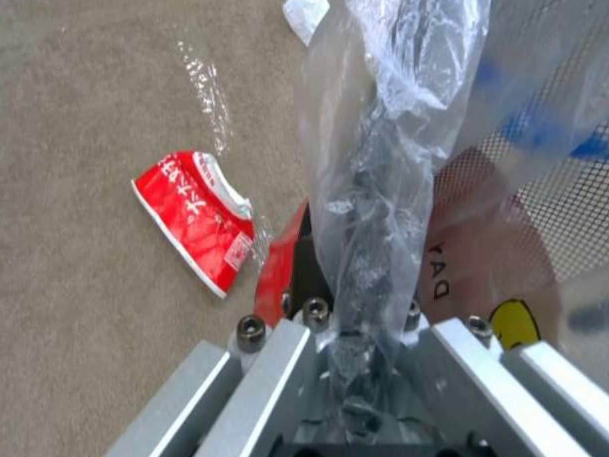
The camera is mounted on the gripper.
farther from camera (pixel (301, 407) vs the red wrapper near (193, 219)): the red wrapper near (193, 219)
